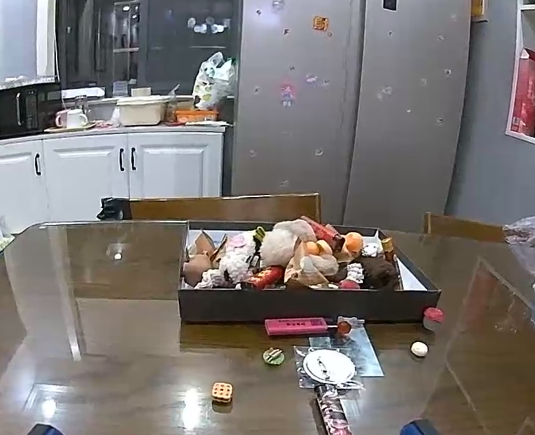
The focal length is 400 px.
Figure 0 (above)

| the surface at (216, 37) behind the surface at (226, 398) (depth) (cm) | 181 |
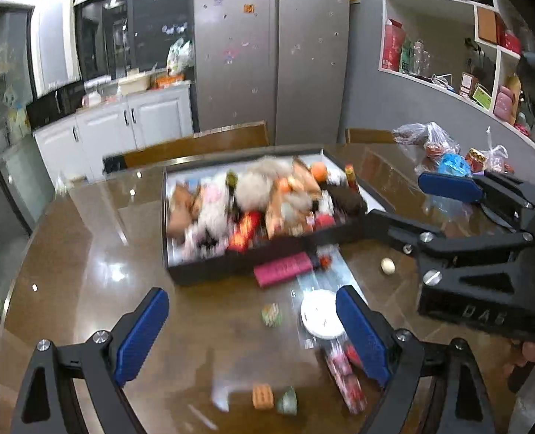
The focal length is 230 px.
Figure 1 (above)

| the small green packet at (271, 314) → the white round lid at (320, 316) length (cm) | 5 |
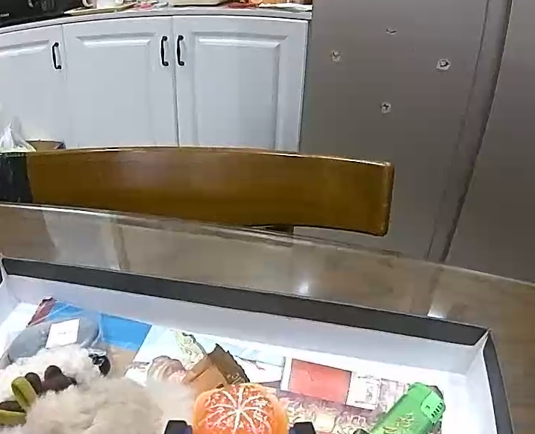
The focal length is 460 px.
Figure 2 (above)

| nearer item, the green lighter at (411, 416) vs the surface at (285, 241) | green lighter at (411, 416) |
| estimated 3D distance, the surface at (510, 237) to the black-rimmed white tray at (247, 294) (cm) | 111 |
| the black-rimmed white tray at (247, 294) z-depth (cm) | 25 |
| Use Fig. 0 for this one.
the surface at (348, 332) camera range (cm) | 43 |
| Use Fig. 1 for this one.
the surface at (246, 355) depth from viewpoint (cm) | 19 |
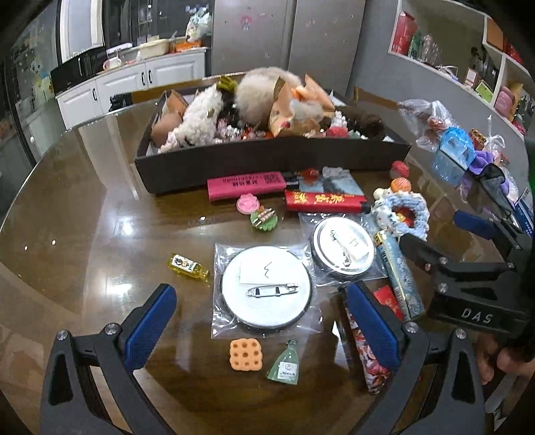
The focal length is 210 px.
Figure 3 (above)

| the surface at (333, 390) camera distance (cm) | 9 |
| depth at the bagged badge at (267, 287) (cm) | 12 |
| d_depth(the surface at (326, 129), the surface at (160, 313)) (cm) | 12 |
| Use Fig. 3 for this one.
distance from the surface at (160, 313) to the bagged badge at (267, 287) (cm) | 6 |
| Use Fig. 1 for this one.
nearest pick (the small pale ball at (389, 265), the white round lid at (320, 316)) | white round lid |
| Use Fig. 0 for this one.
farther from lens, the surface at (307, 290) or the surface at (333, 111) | surface at (333, 111) |
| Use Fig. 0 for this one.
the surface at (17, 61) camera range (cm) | 190 |
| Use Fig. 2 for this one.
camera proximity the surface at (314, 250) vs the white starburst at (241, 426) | white starburst at (241, 426) |
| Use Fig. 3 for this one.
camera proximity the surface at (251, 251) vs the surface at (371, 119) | surface at (251, 251) |
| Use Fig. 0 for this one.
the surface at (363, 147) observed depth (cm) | 151 |
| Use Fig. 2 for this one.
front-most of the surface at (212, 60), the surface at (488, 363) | surface at (488, 363) |
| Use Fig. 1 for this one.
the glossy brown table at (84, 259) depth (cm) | 25 |
